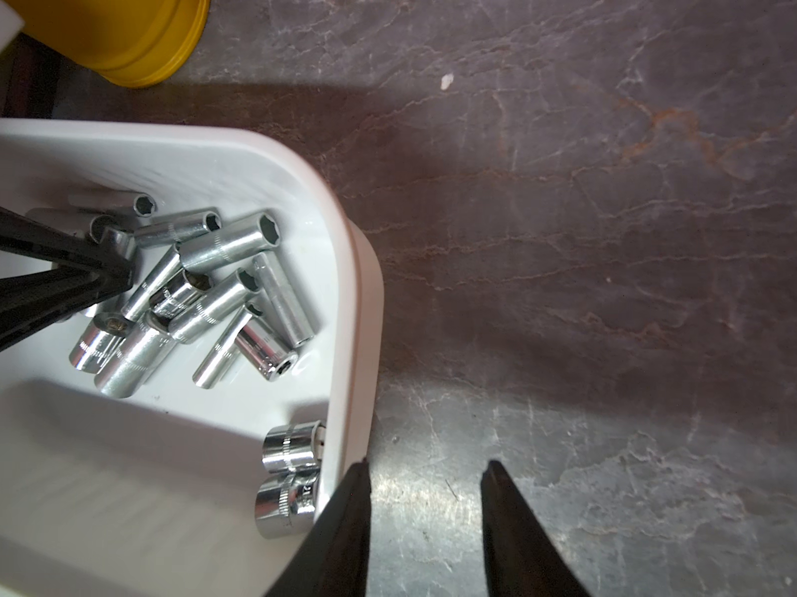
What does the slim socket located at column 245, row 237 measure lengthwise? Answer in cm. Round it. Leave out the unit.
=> 5
